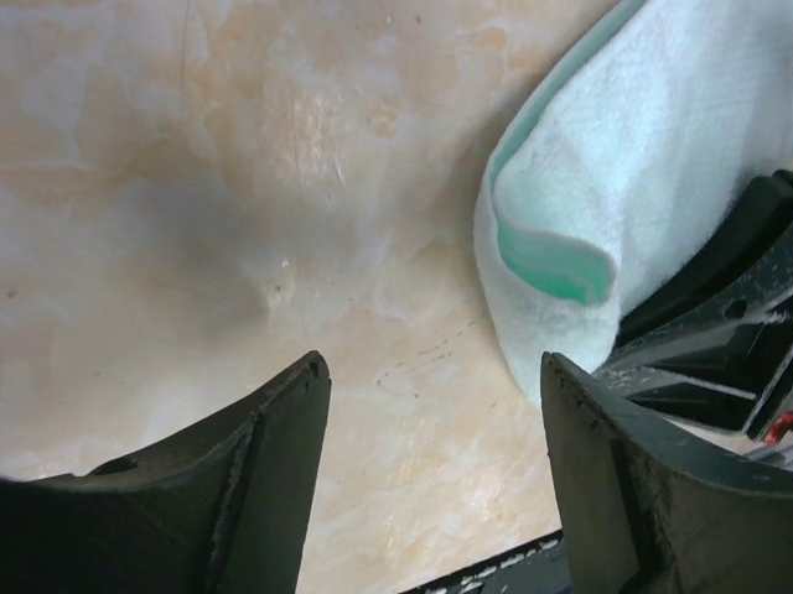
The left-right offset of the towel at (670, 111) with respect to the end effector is 9.3 cm right.
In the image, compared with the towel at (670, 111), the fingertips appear lower.
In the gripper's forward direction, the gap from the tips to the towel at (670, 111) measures 10.9 cm.
